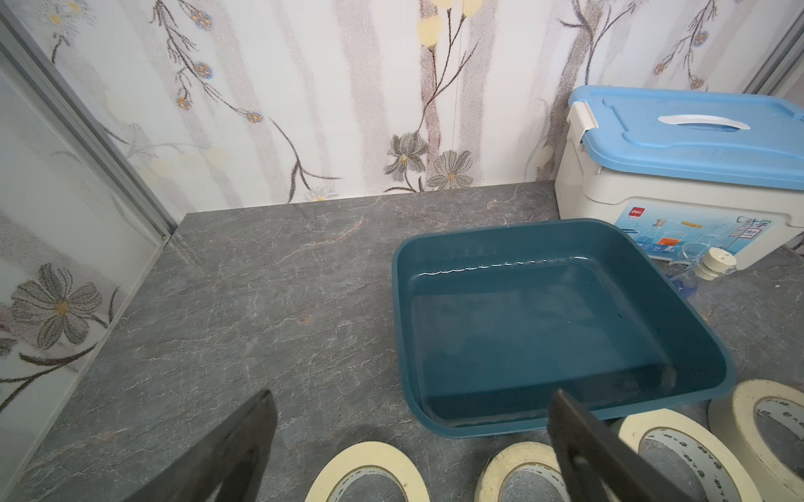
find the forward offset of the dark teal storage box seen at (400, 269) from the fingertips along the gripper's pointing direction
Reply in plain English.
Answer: Something like 27.9 centimetres.
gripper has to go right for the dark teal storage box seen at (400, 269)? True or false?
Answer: false
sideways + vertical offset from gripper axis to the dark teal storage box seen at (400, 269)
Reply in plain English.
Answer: Shift 1.2 centimetres left and 11.6 centimetres down.
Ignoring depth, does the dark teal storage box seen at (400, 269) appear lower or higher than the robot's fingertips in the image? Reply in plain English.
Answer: In the image, the dark teal storage box seen at (400, 269) appears higher than the robot's fingertips.
